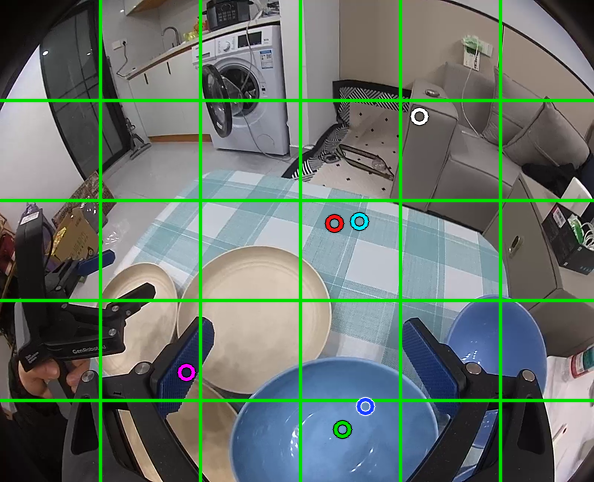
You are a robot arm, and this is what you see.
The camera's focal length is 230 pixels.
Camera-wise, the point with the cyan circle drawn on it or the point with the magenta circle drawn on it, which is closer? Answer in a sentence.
The point with the magenta circle drawn on it is closest.

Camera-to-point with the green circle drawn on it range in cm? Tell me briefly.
Roughly 18.8 cm from the viewpoint.

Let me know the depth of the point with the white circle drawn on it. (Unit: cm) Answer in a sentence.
I'd estimate 62.8 cm.

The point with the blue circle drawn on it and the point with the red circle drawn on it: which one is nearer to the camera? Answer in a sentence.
The point with the blue circle drawn on it is nearer.

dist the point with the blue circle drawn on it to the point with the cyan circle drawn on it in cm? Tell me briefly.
Just about 28.2 cm.

